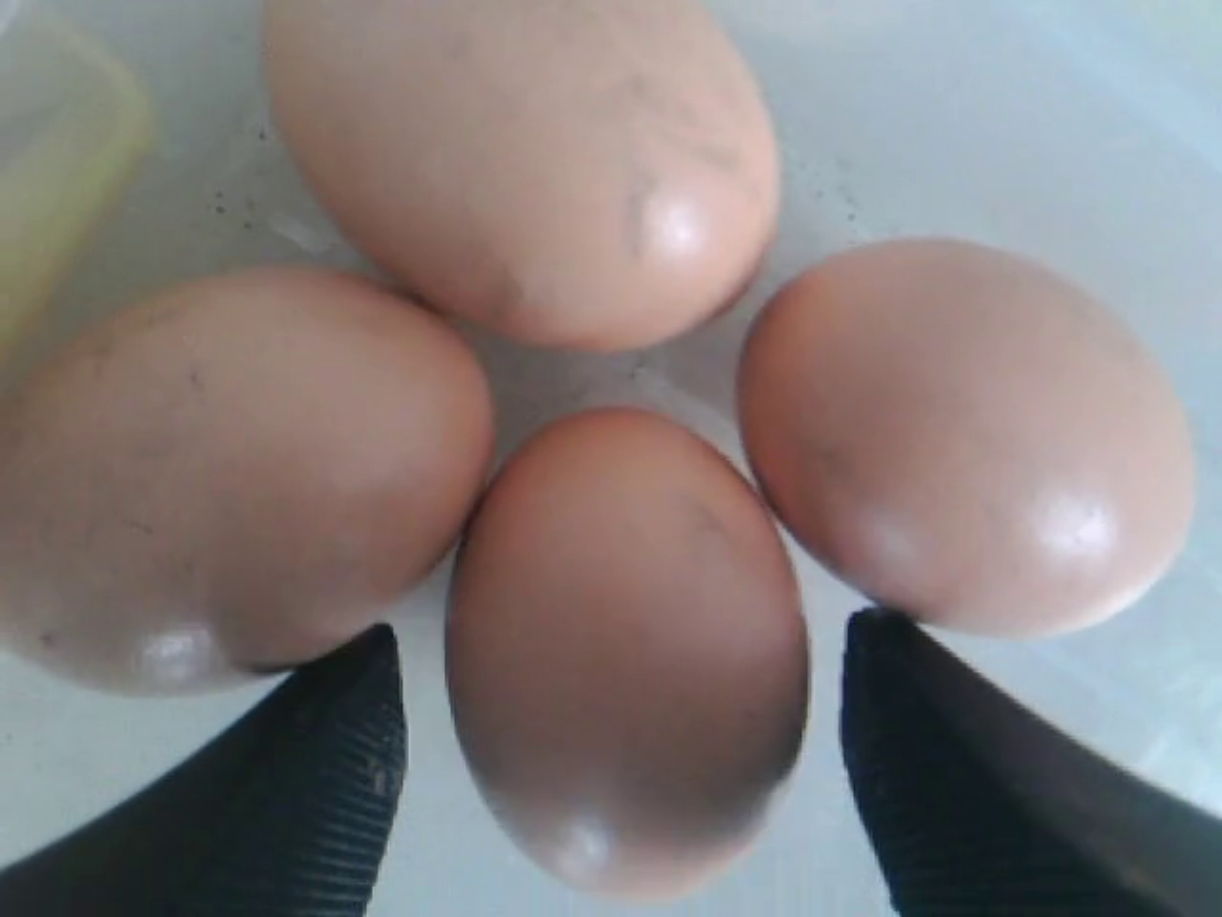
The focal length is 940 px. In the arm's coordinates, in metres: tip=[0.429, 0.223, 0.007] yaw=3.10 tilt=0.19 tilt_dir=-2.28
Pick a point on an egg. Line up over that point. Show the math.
Egg: pixel (969, 440)
Where the gripper would land: (619, 685)
Gap right in the image: about 0.034 m
Gap up in the image: about 0.036 m
Image right, in the arm's axes = (cos(yaw), sin(yaw)) = (cos(3.10), sin(3.10)) = (-0.999, 0.042)
Image up, in the arm's axes = (-sin(yaw), cos(yaw)) = (-0.042, -0.999)
Move = gap right * image right + gap up * image up = 0.034 * (-0.999, 0.042) + 0.036 * (-0.042, -0.999) = (-0.035, -0.035) m
Target = tip + move = (0.429, 0.223) + (-0.035, -0.035) = (0.394, 0.188) m
Distance to move = sqrt((-0.035)^2 + (-0.035)^2) = 0.049 m
Already lined up (within 0.02 m)? 0.049 >= 0.02, so no
